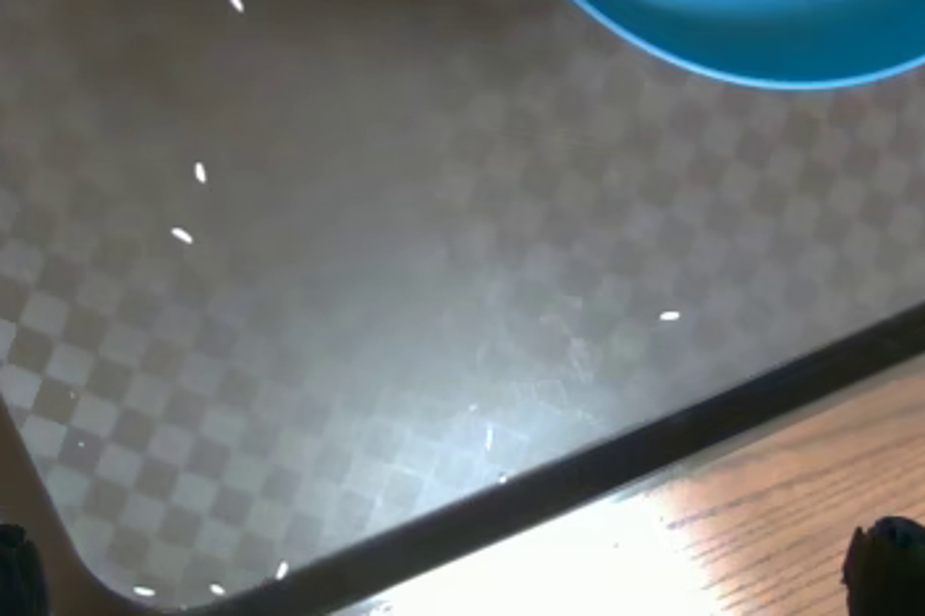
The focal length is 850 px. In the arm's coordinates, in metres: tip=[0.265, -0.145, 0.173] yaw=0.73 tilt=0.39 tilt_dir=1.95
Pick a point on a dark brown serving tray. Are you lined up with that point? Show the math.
Dark brown serving tray: at (349, 266)
Where the gripper would land: (358, 321)
Offset right in the image ≈ -0.003 m
Offset up in the image ≈ 0.018 m
Image right, in the arm's axes = (cos(yaw), sin(yaw)) = (cos(0.73), sin(0.73)) = (0.745, 0.667)
Image up, in the arm's axes = (-sin(yaw), cos(yaw)) = (-0.667, 0.745)
Move = offset right × image right + offset up × image up = -0.003 × (0.745, 0.667) + 0.018 × (-0.667, 0.745) = (-0.014, 0.011) m
Goal = tip + move = (0.265, -0.145) + (-0.014, 0.011) = (0.251, -0.134) m
Distance to move = √((-0.014)² + 0.011²) = 0.018 m
Lined up (within 0.02 m)? 0.018 < 0.02, so yes
